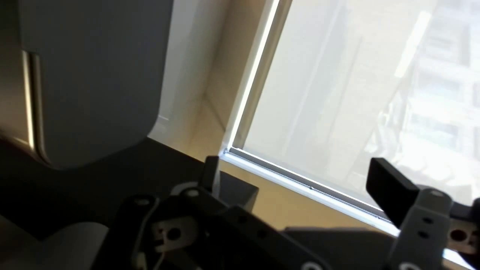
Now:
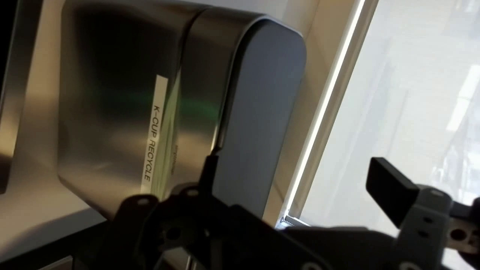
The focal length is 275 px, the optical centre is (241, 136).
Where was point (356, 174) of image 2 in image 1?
[297, 100]
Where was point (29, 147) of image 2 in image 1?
out of view
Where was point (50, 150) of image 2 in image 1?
out of view
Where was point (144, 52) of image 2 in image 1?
out of view
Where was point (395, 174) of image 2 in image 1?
on the gripper
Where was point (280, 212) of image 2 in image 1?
[222, 142]
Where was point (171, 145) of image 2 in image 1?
out of view
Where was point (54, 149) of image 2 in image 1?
out of view
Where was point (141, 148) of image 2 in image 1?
out of view
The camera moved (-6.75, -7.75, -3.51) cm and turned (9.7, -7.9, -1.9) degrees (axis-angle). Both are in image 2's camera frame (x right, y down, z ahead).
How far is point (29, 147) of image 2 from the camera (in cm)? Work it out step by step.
In image 1: out of view, so can't triangulate
Depth ~ 29.3 cm
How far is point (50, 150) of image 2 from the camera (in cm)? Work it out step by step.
In image 1: out of view, so can't triangulate
Depth ~ 31.1 cm
